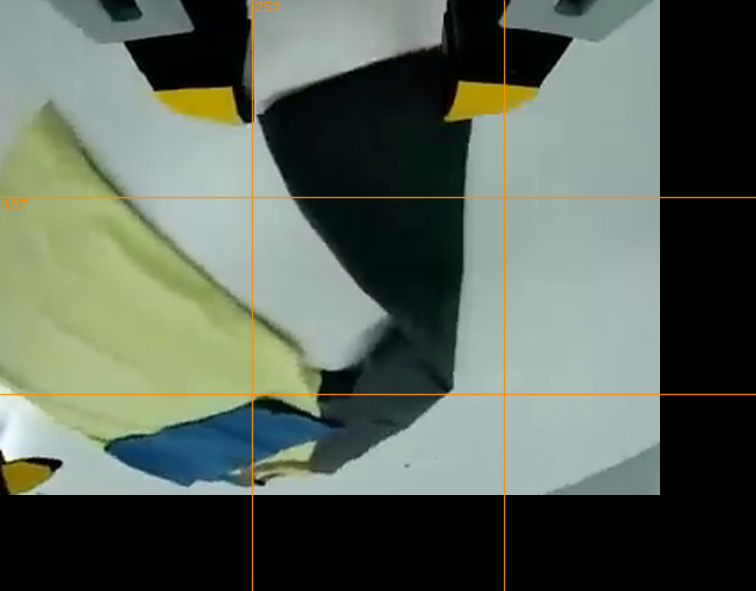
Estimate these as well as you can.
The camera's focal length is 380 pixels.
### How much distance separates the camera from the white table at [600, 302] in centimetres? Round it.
23

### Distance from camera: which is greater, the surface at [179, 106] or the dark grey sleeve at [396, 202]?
dark grey sleeve at [396, 202]

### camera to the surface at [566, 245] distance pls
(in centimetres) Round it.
20

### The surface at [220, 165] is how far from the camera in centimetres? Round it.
17

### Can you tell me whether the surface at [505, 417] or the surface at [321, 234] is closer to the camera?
surface at [321, 234]

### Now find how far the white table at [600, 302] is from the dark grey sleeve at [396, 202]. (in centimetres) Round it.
19

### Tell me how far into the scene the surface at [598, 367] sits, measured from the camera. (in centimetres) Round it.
29

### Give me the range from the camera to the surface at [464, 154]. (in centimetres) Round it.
16

